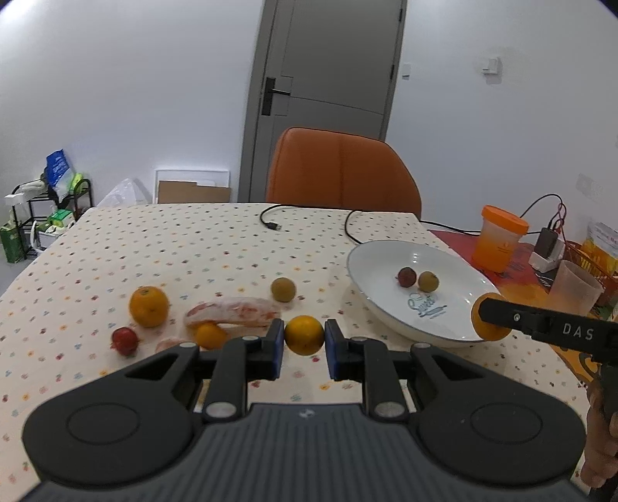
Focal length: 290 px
shallower of the surface at (208, 39) and the surface at (518, 264): The surface at (518, 264)
depth of the surface at (314, 276): 14 inches
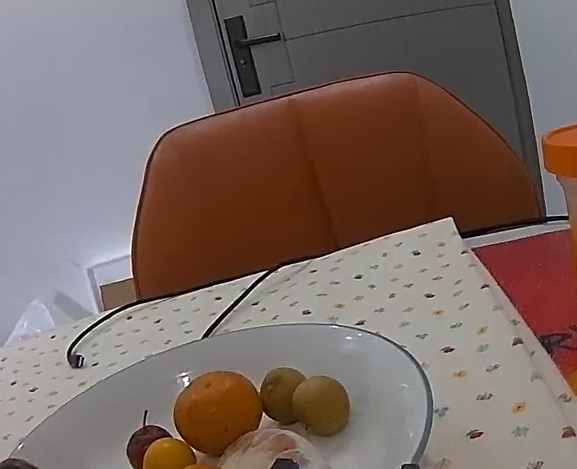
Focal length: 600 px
shallower of the surface at (44, 392) and the surface at (105, 12): The surface at (44, 392)
depth of the surface at (379, 42): 64 inches
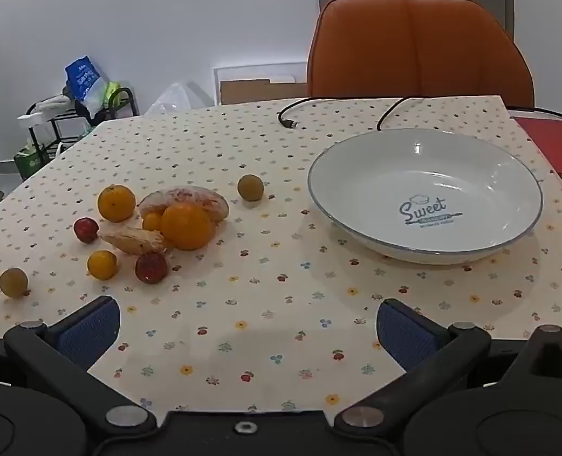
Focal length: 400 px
shallower of the surface at (422, 305) and the surface at (224, 47): The surface at (422, 305)
depth of the surface at (391, 142): 16 inches
